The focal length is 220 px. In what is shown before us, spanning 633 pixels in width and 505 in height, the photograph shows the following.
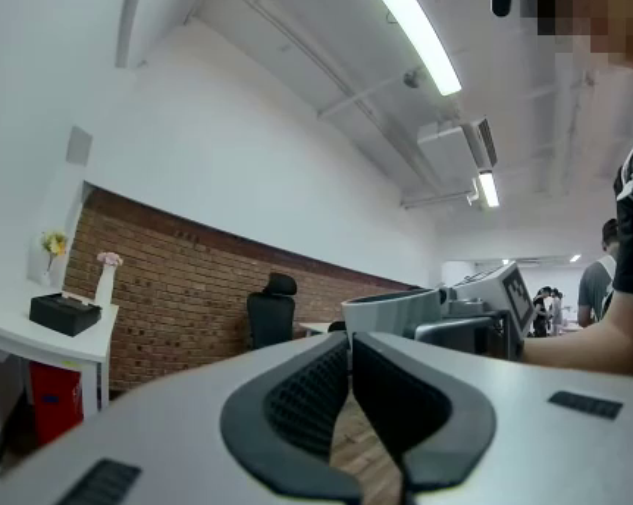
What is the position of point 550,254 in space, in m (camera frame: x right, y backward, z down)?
(4.042, -2.629, 0.147)

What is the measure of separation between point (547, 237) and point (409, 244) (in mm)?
2634

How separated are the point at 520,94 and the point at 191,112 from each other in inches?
121.42

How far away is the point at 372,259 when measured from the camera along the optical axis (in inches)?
113.09

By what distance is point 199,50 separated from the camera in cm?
131.6

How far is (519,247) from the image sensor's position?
3058 millimetres

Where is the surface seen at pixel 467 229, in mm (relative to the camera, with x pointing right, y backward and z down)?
(3051, -3835, -421)

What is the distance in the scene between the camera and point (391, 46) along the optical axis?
1.38 meters

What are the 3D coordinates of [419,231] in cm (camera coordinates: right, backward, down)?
(194.3, -389.2, -38.8)

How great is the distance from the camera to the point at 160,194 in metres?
1.33

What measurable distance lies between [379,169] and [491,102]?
68.10 inches

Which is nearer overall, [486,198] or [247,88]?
[247,88]

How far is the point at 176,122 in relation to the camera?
132.9 cm

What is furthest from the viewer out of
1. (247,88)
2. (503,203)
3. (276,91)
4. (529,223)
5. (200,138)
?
(503,203)

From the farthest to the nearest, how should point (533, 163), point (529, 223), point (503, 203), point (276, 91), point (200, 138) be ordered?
point (503, 203)
point (529, 223)
point (533, 163)
point (276, 91)
point (200, 138)

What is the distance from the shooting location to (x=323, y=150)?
2.27 metres

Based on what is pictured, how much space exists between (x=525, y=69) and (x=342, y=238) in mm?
2618

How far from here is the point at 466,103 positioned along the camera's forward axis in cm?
173.9

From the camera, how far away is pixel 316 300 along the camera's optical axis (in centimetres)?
238.7

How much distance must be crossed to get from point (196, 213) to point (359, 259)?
6.050 ft

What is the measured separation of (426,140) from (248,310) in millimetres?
2241

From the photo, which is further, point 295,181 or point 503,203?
point 503,203

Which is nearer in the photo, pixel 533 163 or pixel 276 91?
pixel 276 91
